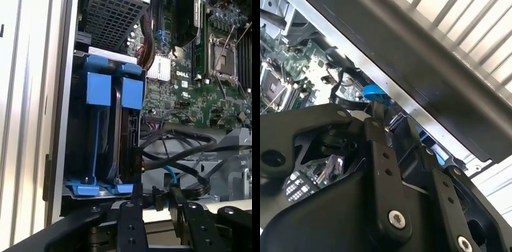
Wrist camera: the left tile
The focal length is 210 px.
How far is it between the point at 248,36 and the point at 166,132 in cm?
30.6

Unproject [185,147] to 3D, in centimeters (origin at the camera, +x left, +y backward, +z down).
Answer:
(-10.8, -37.0, 3.9)

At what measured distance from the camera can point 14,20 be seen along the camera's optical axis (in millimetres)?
309

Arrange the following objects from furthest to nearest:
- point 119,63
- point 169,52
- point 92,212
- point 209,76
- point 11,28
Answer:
1. point 209,76
2. point 169,52
3. point 11,28
4. point 119,63
5. point 92,212

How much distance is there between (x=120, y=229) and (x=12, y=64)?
294mm

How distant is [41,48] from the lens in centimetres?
32.0

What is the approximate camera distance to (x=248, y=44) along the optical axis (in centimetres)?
44.2

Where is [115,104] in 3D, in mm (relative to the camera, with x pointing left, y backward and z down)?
(9, -189, -20)

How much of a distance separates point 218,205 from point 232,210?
0.09 metres

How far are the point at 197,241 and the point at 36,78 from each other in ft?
1.00

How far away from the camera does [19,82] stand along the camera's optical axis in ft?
0.99

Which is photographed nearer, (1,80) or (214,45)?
(1,80)

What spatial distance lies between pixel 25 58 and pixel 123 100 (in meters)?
0.21

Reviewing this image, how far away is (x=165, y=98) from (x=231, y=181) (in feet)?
0.57

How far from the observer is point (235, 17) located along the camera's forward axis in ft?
1.44

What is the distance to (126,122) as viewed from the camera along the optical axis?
0.603ft

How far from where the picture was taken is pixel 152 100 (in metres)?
0.35

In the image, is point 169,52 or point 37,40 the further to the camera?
point 169,52

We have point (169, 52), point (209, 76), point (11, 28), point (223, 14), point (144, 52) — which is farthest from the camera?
point (223, 14)

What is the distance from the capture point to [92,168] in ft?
0.68

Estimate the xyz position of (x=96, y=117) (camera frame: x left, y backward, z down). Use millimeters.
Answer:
(30, -215, -9)

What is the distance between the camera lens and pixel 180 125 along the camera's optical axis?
36.9 cm

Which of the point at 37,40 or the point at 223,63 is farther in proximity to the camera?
the point at 223,63
